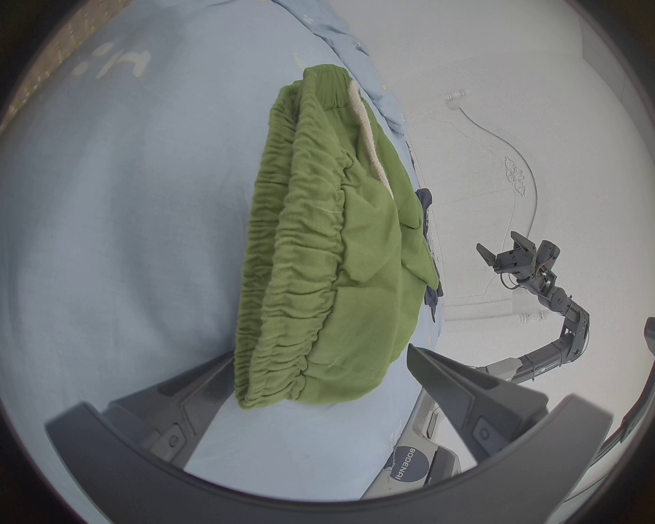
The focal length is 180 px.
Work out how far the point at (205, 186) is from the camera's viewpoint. In camera coordinates, the point at (205, 186) has a depth of 7.0 cm.
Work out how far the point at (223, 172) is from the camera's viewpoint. In camera coordinates, the point at (223, 172) has a depth of 7.8 cm.
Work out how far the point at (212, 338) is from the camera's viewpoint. In camera coordinates, the point at (212, 338) has a depth of 6.5 cm.
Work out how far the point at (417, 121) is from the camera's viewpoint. In camera coordinates, the point at (417, 121) has a depth of 91.8 cm.
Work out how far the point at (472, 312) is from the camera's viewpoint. In camera coordinates, the point at (472, 312) has a depth of 70.5 cm.
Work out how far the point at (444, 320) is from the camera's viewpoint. In camera coordinates, the point at (444, 320) has a depth of 78.8 cm.
